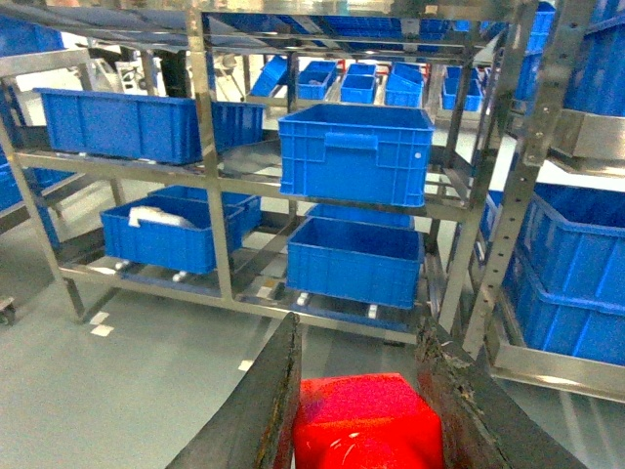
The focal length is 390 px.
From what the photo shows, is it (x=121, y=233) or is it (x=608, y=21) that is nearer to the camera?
(x=608, y=21)

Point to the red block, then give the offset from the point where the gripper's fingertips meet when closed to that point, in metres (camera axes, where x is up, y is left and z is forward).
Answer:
[366,419], offset (-0.010, 0.000, -0.027)

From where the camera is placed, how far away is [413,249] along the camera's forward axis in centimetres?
139.2

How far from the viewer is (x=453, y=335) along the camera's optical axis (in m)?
1.24

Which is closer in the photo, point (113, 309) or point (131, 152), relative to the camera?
point (131, 152)

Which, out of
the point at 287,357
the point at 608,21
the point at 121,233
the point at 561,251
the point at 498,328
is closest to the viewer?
the point at 287,357

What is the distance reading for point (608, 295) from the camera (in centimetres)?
85.9

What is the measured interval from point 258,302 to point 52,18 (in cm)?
98.5

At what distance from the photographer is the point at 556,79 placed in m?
0.76

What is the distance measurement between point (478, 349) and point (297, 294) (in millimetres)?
630

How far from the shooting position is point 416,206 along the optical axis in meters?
0.82

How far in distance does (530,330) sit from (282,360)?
105.0 cm

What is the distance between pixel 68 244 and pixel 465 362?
1.61m

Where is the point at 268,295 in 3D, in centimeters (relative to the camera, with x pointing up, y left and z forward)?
(-18.4, 17.9, 142.6)

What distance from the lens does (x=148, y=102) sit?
103.8 centimetres

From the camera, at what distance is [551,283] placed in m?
0.89

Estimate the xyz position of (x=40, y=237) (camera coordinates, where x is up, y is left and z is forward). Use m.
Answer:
(0.024, 0.915, 1.296)

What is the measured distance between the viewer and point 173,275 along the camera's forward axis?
4.677 ft
